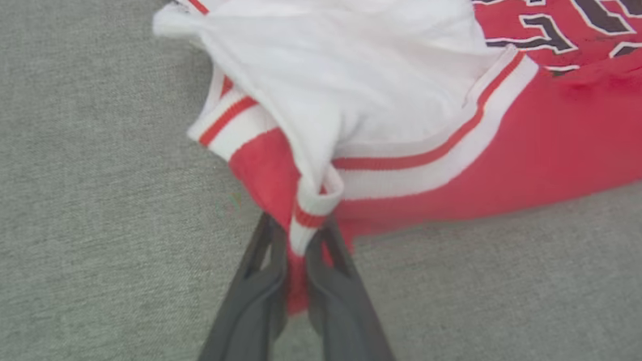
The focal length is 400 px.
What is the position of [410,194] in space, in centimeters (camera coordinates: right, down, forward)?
(3.1, 0.5, 13.7)

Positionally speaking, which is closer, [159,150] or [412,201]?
[412,201]

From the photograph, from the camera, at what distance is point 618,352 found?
15.4 centimetres

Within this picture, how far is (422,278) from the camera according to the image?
159 mm

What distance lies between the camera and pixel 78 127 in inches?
6.93

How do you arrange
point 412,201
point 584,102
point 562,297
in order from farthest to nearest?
1. point 584,102
2. point 562,297
3. point 412,201

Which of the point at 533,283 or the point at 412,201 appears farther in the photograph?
the point at 533,283

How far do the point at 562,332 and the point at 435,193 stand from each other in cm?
7.9

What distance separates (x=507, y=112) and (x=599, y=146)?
54 millimetres

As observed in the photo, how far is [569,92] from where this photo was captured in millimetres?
185

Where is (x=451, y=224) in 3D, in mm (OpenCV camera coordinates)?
(55, 18, 166)

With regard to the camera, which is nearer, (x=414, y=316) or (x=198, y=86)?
(x=414, y=316)

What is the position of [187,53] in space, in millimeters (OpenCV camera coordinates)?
(-66, -63, 196)

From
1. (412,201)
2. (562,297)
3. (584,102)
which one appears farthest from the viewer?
(584,102)

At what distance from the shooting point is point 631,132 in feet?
0.596

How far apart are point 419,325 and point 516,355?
0.127 feet

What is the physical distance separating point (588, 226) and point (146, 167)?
0.192 metres

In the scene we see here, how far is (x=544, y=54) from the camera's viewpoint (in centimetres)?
20.2

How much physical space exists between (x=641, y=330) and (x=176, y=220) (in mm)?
195

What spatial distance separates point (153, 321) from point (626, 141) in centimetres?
21.7

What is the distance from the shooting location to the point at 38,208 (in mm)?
159

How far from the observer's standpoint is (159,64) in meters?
0.193

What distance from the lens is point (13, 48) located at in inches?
7.70
